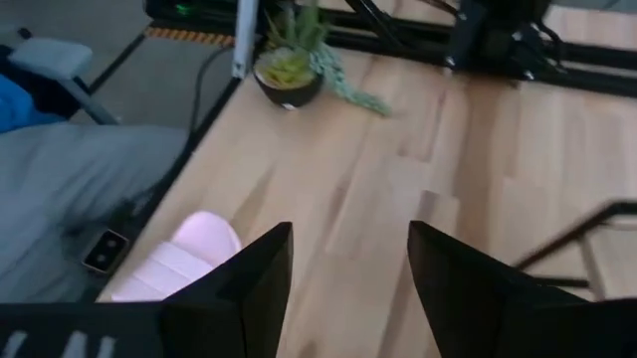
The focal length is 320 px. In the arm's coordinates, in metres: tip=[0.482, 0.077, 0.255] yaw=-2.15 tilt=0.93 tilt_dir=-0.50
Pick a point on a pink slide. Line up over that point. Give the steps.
Pink slide: at (204, 243)
Going straight down, the gripper lands at: (359, 336)
Offset right in the picture ≈ -0.168 m
Offset up in the picture ≈ 0.091 m
Picture right, in the arm's axes = (cos(yaw), sin(yaw)) = (cos(-2.15), sin(-2.15)) = (-0.547, -0.837)
Picture up, in the arm's axes = (-sin(yaw), cos(yaw)) = (0.837, -0.547)
Move = offset right · picture right + offset up · picture up = -0.168 · (-0.547, -0.837) + 0.091 · (0.837, -0.547) = (0.168, 0.091) m
Target = tip + move = (0.482, 0.077) + (0.168, 0.091) = (0.650, 0.168) m
Distance to move = √(0.168² + 0.091²) = 0.191 m
Lined up already (within 0.02 m)? 0.191 ≥ 0.02, so no
